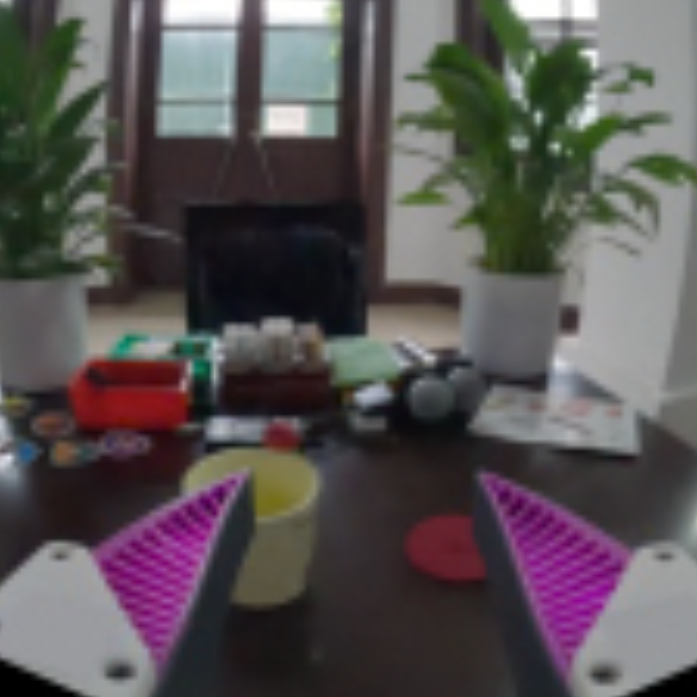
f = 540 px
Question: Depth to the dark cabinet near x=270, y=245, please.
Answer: 45.3 inches

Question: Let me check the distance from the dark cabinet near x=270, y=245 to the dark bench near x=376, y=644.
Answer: 36.8 inches

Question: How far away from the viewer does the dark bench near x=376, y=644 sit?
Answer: 13.3 inches

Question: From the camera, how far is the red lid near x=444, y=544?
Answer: 17.4 inches

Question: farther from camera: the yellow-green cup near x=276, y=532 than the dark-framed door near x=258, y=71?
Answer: No

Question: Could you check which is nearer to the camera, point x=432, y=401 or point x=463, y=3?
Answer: Point x=432, y=401

